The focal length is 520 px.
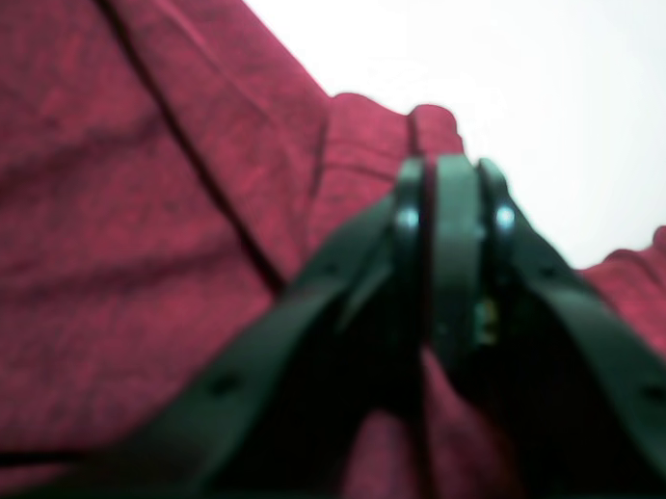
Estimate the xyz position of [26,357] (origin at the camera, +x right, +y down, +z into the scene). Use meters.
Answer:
(-0.059, 0.021, 0.118)

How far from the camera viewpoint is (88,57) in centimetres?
13.1

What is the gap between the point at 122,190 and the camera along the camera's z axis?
129 millimetres

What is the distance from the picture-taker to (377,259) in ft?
0.30

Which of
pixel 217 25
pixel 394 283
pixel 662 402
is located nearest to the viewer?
pixel 662 402

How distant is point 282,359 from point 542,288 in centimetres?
4.2

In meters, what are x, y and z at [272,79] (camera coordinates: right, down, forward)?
(-0.015, -0.044, 0.139)

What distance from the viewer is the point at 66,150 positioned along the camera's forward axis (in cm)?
12.6

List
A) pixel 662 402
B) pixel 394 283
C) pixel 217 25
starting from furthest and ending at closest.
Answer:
pixel 217 25 → pixel 394 283 → pixel 662 402

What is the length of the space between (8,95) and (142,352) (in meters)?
0.06

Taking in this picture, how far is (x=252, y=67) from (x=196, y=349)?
0.231 feet

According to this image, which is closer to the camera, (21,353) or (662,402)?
(662,402)

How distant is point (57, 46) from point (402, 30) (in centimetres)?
8.8

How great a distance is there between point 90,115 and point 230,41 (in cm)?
3.7

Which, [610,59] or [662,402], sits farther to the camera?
[610,59]

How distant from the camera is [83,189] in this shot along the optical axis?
12.7 centimetres

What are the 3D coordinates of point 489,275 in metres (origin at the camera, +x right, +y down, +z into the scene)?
(0.030, 0.005, 0.096)

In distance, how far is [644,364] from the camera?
0.203ft

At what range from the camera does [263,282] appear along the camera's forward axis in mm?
123

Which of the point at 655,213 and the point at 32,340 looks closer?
the point at 32,340

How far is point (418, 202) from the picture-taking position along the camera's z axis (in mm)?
100

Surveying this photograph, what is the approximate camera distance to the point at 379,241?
9.5cm
